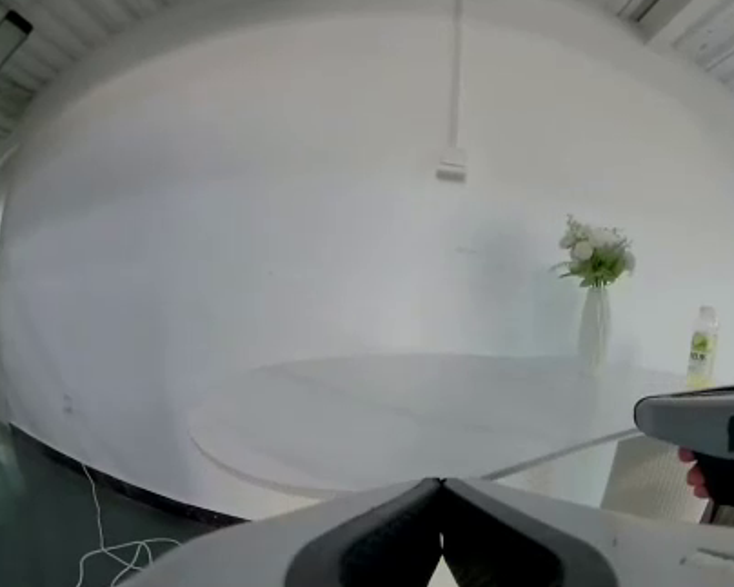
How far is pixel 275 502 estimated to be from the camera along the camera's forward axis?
31.80 inches

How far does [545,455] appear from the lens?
187 mm

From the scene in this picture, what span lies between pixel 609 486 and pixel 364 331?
2.720 feet

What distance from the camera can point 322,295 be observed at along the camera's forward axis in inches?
32.29

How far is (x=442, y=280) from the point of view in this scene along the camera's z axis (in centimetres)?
77.1

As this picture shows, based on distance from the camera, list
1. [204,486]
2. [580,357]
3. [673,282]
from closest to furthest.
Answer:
[580,357] → [673,282] → [204,486]

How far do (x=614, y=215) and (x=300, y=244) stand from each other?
3.372 feet

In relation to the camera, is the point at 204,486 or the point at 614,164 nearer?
the point at 614,164

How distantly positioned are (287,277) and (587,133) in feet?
3.678

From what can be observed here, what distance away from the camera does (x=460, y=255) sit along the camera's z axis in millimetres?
768

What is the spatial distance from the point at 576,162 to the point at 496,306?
1.926 ft

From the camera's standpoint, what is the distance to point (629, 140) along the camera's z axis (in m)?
0.708

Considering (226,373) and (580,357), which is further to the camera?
(226,373)

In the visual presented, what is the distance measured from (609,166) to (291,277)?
1.130 metres

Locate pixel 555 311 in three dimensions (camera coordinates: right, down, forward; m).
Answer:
(0.564, 0.036, 0.706)

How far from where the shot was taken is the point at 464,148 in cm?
79.5

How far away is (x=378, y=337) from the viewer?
0.786 m

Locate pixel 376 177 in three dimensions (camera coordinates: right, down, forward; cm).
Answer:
(2.1, -34.8, 82.5)

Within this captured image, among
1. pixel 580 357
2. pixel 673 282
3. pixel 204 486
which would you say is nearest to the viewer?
pixel 580 357

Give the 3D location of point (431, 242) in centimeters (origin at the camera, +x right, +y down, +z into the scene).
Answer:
(18.1, -15.1, 78.4)

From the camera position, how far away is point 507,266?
743 mm

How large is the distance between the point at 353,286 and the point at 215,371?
1.742 ft

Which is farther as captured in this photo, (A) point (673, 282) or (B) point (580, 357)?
(A) point (673, 282)
